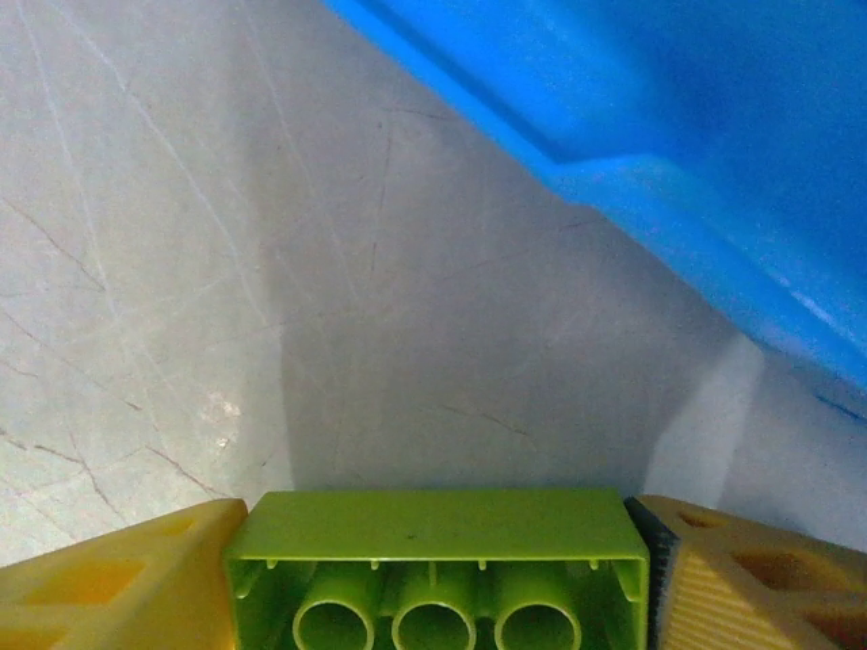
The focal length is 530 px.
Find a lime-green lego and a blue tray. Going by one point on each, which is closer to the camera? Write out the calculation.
Lime-green lego: at (453, 569), depth: about 8.5 cm
Blue tray: at (706, 122), depth: about 3.4 cm
Depths: 3.4 < 8.5
Closer: blue tray
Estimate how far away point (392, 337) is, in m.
0.095
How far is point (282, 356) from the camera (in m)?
0.097
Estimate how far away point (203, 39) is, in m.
0.087
